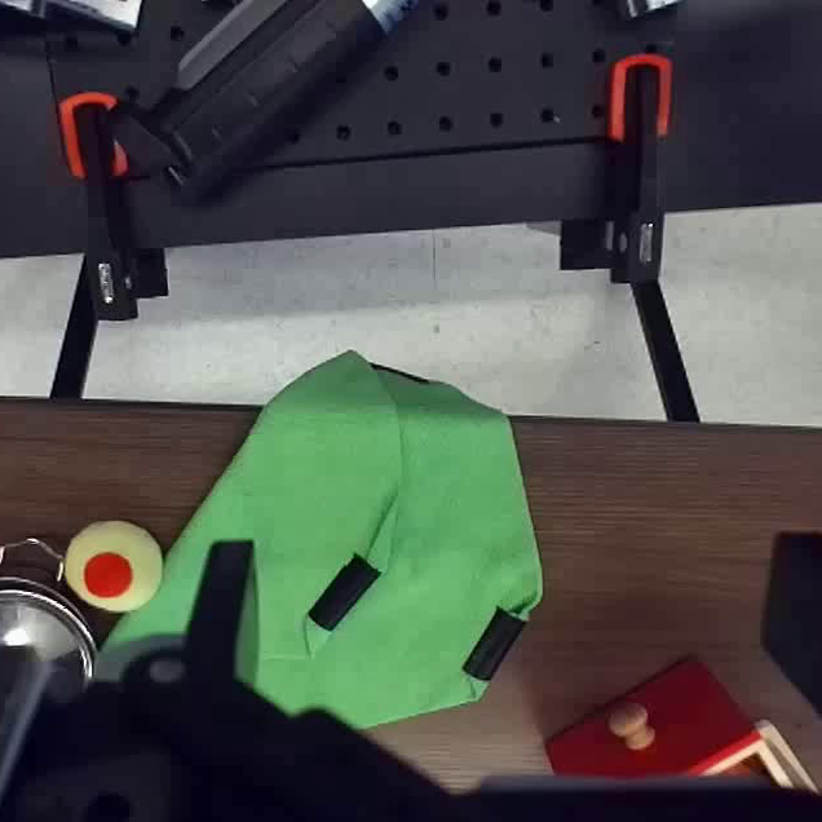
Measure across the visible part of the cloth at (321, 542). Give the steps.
Physical size ≈ 20.9 cm
Edge pixels: (218, 478), (504, 657)
Size in pixels = √((504 - 218)² + (657 - 478)²) = 337 px
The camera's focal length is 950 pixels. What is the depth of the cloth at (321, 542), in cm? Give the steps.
Depth = focal length × physical size / size in pixels = 950 × 20.9 / 337 = 58.9 cm
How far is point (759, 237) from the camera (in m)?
1.243
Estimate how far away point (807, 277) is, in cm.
126.2
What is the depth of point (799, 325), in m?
1.282
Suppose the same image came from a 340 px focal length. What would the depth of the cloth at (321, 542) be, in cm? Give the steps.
Depth = focal length × physical size / size in pixels = 340 × 20.9 / 337 = 21.1 cm
